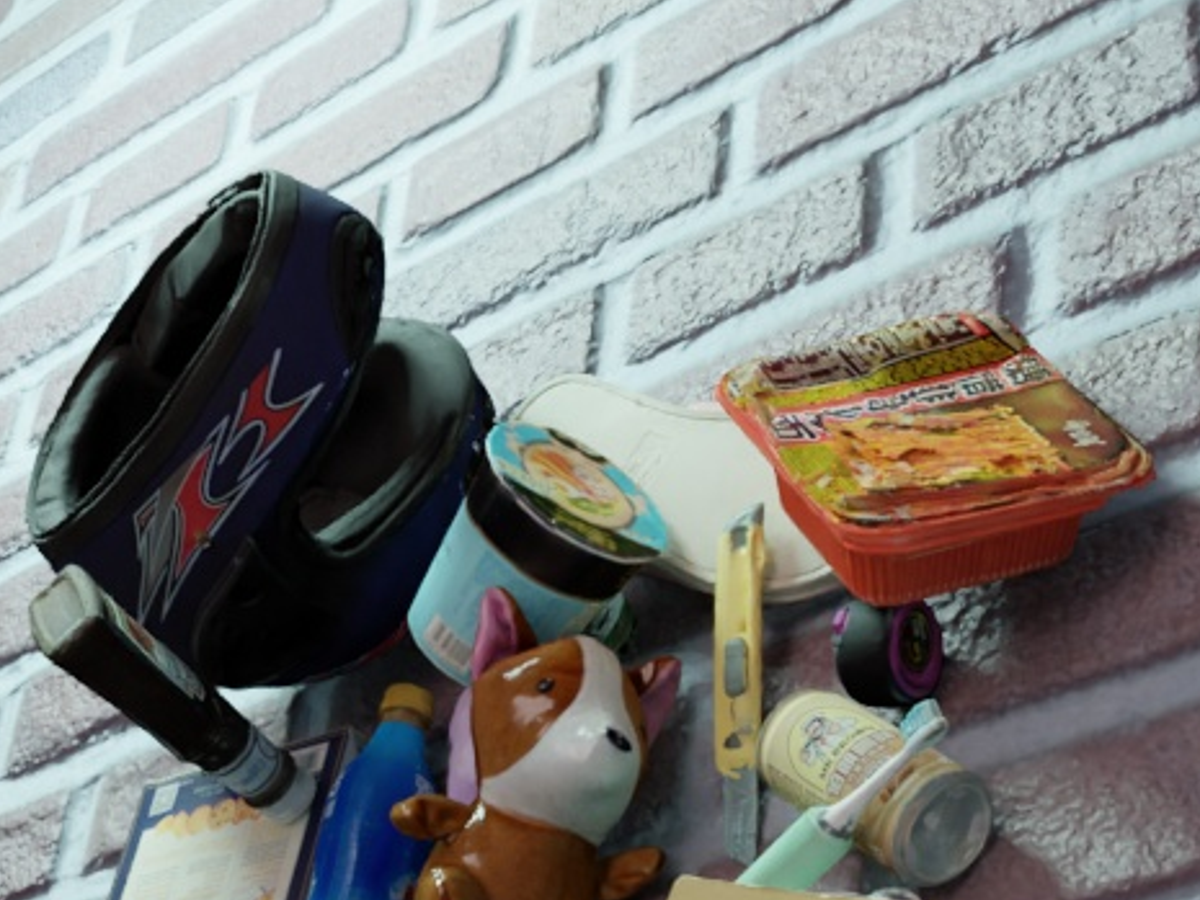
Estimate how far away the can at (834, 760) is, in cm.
111.5
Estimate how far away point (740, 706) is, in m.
1.204
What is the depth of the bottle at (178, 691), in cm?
131.1
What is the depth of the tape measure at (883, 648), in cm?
115.6
